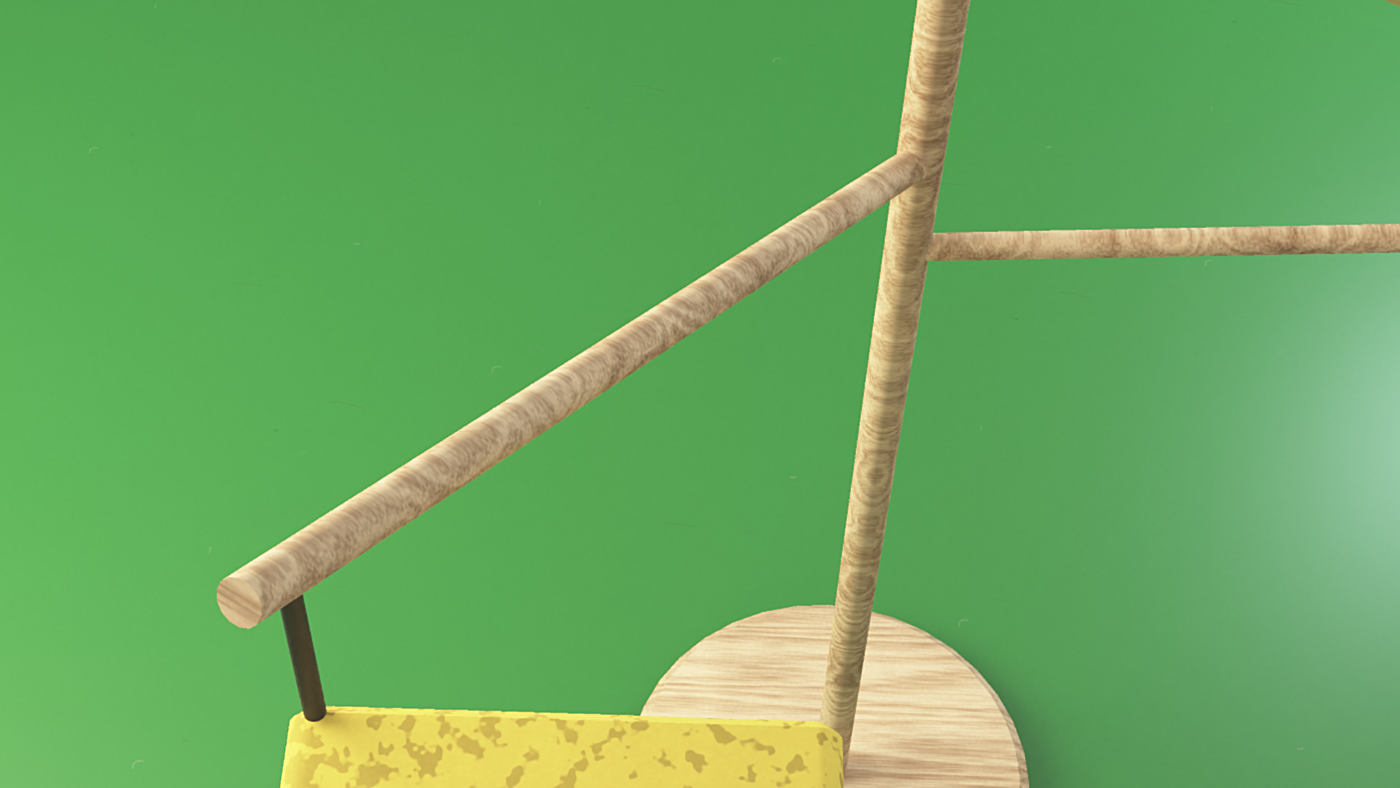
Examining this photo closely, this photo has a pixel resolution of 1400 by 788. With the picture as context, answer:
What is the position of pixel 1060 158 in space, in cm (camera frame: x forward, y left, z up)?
(80.2, -12.6, 8.3)

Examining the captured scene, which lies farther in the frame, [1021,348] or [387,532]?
[1021,348]

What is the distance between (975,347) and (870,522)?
0.744 feet

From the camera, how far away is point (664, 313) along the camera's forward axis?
0.353 metres

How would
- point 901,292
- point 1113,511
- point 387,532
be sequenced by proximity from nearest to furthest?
point 387,532 < point 901,292 < point 1113,511

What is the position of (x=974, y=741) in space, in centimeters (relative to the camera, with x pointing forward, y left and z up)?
(64.4, -7.7, -9.8)

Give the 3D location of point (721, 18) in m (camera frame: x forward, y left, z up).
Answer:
(0.841, -0.008, 0.138)

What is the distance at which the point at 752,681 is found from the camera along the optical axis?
654mm

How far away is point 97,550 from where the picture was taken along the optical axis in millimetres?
692

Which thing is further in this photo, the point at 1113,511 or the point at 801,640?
the point at 1113,511

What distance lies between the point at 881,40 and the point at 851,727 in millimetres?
313

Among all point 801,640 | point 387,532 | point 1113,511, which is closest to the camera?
point 387,532

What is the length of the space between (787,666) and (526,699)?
0.251 feet

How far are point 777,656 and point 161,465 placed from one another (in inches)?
8.03

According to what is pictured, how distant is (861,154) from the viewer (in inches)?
31.52

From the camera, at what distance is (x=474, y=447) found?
0.307 meters

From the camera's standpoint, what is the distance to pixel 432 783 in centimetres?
29.8

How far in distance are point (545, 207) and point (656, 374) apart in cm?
8.1

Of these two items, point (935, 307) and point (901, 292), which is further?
point (935, 307)

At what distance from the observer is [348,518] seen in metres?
0.285

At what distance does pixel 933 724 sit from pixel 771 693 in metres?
0.047

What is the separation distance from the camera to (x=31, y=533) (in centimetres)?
69.5

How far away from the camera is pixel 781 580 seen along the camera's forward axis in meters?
0.691
